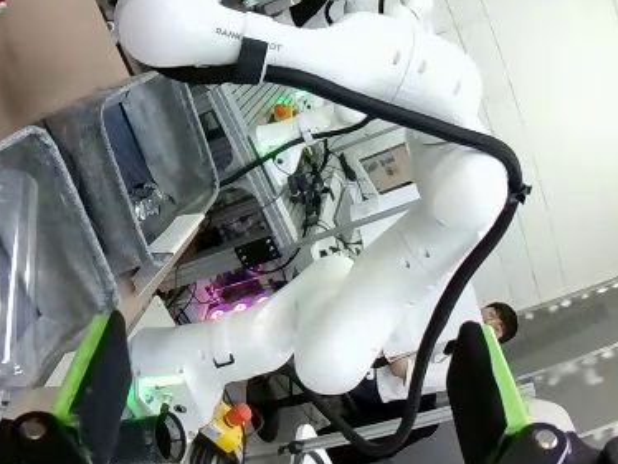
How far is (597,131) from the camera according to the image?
10.782 feet

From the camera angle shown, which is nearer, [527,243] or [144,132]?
[144,132]

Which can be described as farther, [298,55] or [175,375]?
[175,375]

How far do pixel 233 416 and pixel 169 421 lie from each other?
227mm

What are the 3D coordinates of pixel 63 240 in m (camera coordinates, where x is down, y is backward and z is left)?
(0.011, -0.594, 0.257)

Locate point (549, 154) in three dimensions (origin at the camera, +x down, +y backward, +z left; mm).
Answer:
(-447, -3428, -1465)

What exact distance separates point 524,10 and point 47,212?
318.1 centimetres

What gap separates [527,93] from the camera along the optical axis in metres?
3.304

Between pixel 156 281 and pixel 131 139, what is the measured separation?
226mm

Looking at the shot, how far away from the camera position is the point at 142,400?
941mm

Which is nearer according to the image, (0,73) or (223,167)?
(0,73)

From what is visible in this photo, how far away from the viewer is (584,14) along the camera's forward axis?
3.012m

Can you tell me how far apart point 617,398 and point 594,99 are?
168.8 centimetres

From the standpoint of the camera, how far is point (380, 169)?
289.0cm

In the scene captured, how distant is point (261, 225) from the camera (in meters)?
2.290

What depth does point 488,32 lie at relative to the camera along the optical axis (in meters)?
3.203

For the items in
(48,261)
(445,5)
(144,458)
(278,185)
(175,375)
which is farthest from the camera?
(445,5)

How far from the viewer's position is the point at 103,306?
61.9cm

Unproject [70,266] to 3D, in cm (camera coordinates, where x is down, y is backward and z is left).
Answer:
(4.0, -60.6, 25.4)

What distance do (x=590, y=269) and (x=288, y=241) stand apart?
2.473 metres

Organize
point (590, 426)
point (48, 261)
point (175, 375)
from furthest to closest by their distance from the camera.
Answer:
1. point (590, 426)
2. point (175, 375)
3. point (48, 261)

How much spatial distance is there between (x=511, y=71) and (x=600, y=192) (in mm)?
953

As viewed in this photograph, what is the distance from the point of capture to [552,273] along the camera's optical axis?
12.349 ft
